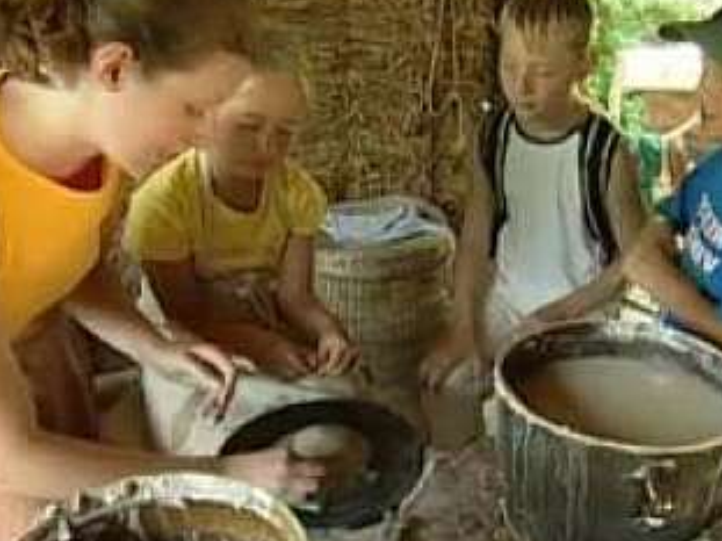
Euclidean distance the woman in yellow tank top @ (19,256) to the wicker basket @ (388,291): 1.5 m
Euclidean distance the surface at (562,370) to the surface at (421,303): 1.4 m
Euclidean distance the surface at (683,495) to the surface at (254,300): 1.1 m
